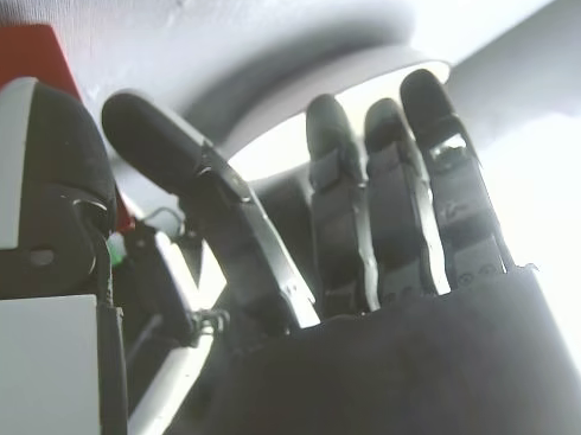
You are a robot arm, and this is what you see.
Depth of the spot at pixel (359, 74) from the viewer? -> 0.22 metres
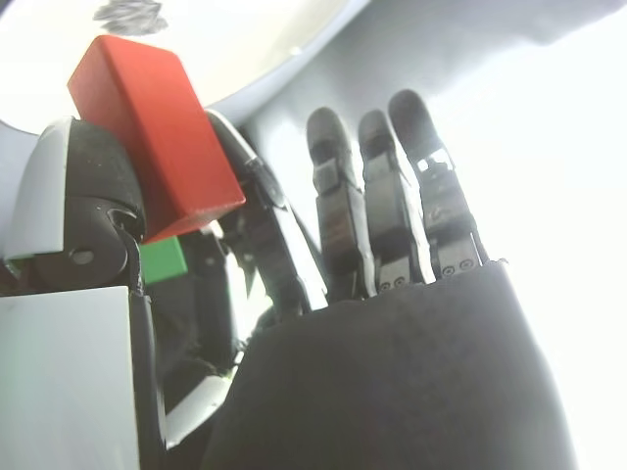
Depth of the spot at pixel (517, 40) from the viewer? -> 0.31 metres
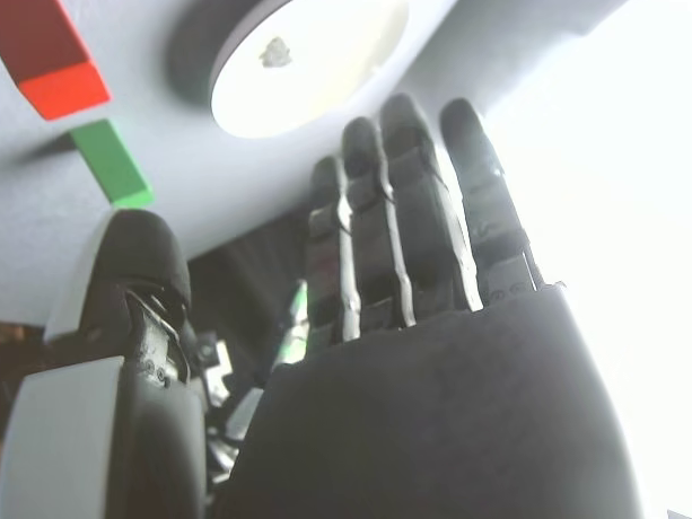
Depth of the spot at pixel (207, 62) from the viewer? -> 0.29 metres
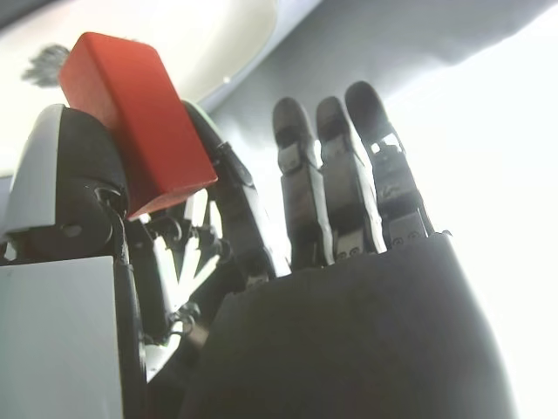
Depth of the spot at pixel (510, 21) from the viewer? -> 0.25 metres
